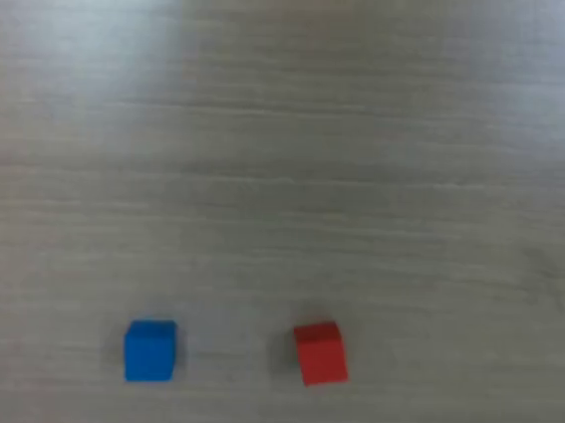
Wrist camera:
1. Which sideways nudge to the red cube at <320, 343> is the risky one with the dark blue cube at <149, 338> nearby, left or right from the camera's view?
Left.
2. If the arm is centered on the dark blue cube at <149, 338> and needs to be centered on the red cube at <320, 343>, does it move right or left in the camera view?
Right.
